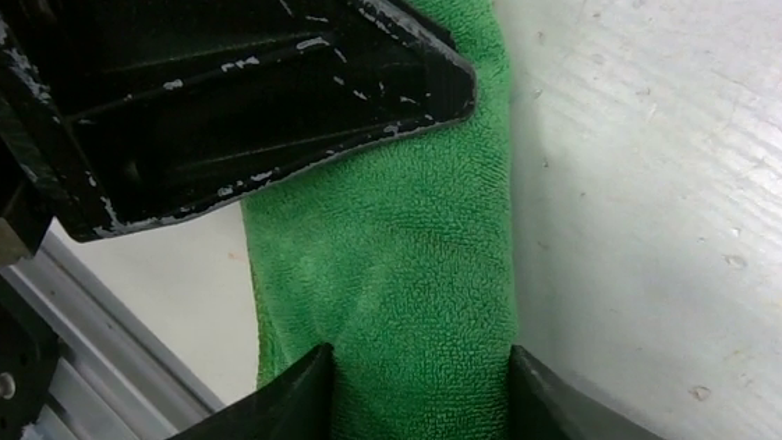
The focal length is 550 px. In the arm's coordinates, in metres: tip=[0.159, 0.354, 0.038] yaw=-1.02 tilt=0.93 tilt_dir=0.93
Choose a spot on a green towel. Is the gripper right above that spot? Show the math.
Green towel: at (381, 249)
Where the gripper would land: (420, 358)
Gap right in the picture ≈ 0.001 m
Gap up in the picture ≈ 0.029 m
Picture right, in the arm's axes = (cos(yaw), sin(yaw)) = (cos(-1.02), sin(-1.02)) = (0.523, -0.852)
Picture up, in the arm's axes = (-sin(yaw), cos(yaw)) = (0.852, 0.523)
Move = gap right · picture right + gap up · picture up = 0.001 · (0.523, -0.852) + 0.029 · (0.852, 0.523) = (0.025, 0.014) m
Target = tip + move = (0.159, 0.354) + (0.025, 0.014) = (0.184, 0.368) m
Distance to move = √(0.025² + 0.014²) = 0.029 m
Lined up (within 0.02 m)? 0.029 ≥ 0.02, so no
